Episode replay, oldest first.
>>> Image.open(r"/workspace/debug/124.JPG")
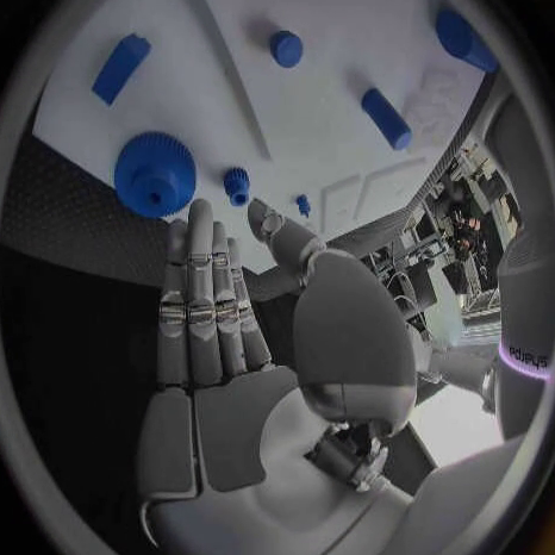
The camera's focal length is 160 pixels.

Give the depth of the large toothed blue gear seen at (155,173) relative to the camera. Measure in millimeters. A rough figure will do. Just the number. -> 71
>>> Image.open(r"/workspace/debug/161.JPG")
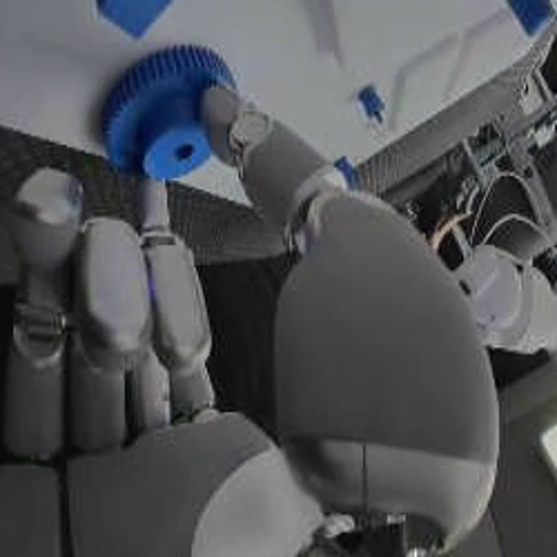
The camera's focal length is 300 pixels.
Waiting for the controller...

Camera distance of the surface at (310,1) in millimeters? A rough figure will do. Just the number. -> 100
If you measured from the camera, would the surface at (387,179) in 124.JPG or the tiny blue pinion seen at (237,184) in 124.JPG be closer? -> tiny blue pinion seen at (237,184) in 124.JPG
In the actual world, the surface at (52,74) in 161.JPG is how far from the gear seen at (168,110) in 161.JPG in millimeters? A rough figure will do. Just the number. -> 45
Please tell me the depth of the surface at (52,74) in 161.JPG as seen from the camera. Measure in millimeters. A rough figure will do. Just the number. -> 70
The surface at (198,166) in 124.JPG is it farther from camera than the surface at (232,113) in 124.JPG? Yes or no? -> Yes.
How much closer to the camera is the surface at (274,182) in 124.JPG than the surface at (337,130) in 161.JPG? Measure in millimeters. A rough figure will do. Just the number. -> 87
